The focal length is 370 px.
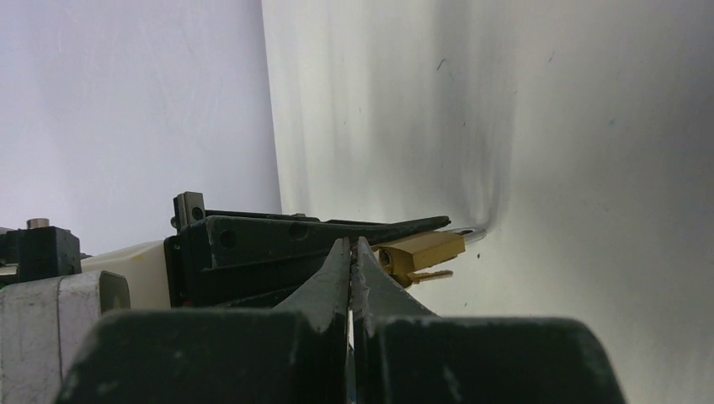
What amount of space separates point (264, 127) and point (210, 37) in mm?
201

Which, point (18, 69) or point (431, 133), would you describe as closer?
point (431, 133)

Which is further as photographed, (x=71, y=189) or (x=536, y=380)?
(x=71, y=189)

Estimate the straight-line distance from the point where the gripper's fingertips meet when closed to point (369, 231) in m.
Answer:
0.032

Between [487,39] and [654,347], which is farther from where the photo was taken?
[487,39]

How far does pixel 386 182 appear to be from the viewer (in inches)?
11.23

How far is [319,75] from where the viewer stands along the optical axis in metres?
0.407

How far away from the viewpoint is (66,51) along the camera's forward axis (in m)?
0.636

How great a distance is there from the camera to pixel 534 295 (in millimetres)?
161

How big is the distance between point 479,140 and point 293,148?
44.0 cm

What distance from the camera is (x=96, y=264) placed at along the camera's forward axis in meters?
0.124

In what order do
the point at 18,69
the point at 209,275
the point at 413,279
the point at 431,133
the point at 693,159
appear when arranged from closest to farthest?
the point at 693,159
the point at 209,275
the point at 413,279
the point at 431,133
the point at 18,69

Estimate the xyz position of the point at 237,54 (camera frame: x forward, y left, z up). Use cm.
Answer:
(74.0, 24.2, 30.5)

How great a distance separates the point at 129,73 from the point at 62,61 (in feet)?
0.331

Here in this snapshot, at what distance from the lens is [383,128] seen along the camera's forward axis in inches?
10.97

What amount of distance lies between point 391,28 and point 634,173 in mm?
182

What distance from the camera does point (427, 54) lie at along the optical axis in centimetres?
21.1

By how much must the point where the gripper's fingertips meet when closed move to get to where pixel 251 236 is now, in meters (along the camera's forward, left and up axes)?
(0.007, 0.043, 0.003)

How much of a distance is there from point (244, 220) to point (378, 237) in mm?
64

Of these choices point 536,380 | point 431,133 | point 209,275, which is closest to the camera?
point 536,380

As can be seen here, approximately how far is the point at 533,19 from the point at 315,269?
140 millimetres

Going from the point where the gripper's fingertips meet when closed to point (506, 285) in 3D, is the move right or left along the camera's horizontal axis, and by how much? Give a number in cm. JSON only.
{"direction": "right", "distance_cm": 7.5}

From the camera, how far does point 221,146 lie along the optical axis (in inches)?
30.21

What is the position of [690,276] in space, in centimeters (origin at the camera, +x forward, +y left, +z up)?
(10.6, -9.8, -2.1)

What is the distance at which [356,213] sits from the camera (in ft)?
1.170

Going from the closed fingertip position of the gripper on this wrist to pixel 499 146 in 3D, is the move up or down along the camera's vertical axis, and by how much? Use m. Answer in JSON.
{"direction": "up", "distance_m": 0.043}

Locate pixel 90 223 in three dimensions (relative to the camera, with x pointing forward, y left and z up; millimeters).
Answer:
(706, 518, -39)
